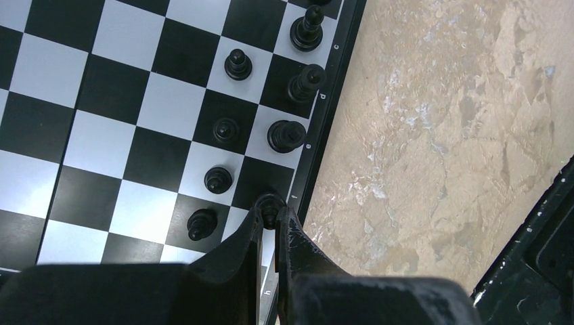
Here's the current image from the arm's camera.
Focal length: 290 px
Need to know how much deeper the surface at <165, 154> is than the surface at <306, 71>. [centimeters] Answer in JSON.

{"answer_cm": 2.9}

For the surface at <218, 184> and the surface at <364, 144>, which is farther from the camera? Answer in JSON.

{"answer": "surface at <364, 144>"}

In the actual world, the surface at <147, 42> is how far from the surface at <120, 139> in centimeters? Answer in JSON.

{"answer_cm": 5.6}

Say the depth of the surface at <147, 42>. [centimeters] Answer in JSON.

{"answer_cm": 16.1}

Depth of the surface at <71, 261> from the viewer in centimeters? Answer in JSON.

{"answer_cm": 16.3}

